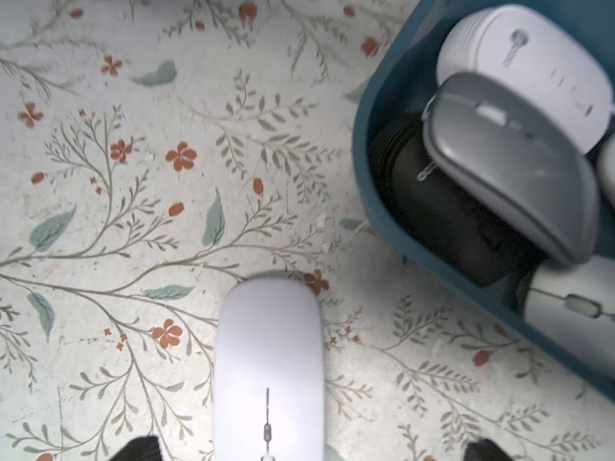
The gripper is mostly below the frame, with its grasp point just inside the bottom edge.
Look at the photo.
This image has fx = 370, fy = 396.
(1) With 200 mm more along my pointing direction, would I still be short of the smooth white mouse seen at column 268, row 390? True or false?
Solution: false
(2) Is the smooth white mouse seen at column 268, row 390 left or right of the robot hand? Answer in a sentence.
Solution: The smooth white mouse seen at column 268, row 390 is positioned to the gripper's left.
